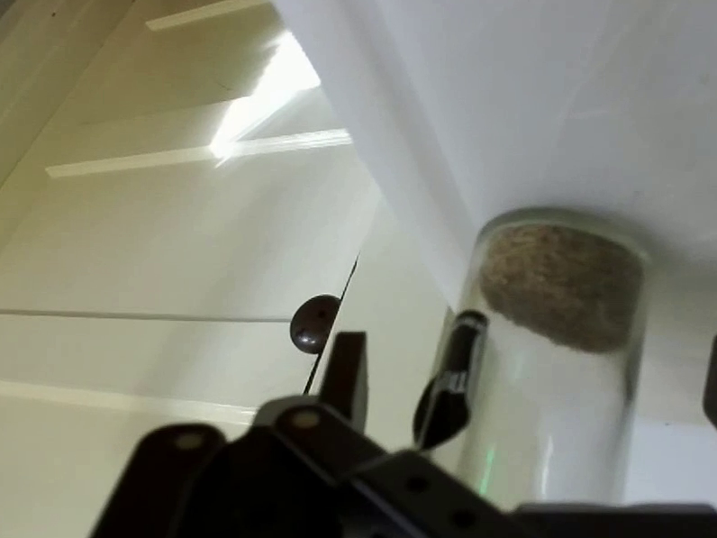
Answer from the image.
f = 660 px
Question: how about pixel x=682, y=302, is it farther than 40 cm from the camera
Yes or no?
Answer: No

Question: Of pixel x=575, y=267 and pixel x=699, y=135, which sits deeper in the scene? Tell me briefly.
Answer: Of the two, pixel x=575, y=267 and pixel x=699, y=135, the farther is pixel x=575, y=267.

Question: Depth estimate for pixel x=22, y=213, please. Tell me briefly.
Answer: In camera coordinates, pixel x=22, y=213 has a depth of 114.4 cm.

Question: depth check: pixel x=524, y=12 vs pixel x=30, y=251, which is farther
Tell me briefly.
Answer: From the camera's viewpoint, the farther of pixel x=524, y=12 and pixel x=30, y=251 is pixel x=30, y=251.

